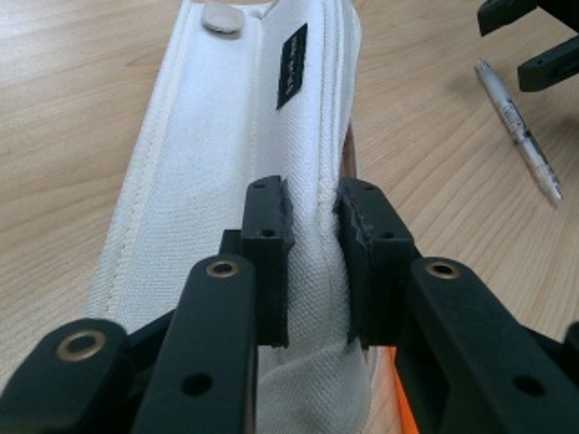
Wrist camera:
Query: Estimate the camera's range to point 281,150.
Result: 13.6 cm or so.
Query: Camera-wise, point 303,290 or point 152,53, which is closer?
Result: Should be point 303,290.
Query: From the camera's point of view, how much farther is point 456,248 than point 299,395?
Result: About 13.0 cm further away.
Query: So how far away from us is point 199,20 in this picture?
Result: It's 24.0 cm away.
